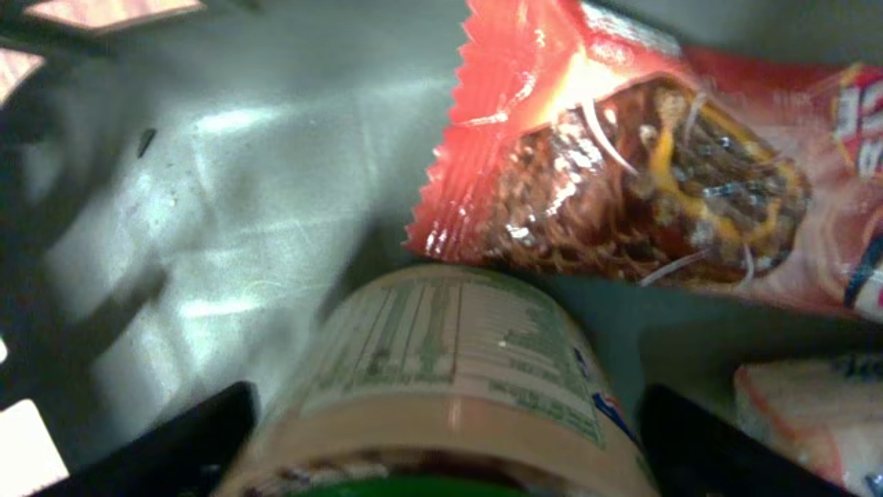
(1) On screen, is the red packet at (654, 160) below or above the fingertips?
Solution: Above.
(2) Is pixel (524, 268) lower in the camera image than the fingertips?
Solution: No.
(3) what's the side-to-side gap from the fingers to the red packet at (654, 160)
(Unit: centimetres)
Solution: 3.6 cm right.
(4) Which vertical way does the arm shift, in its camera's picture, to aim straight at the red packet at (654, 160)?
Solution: Up.
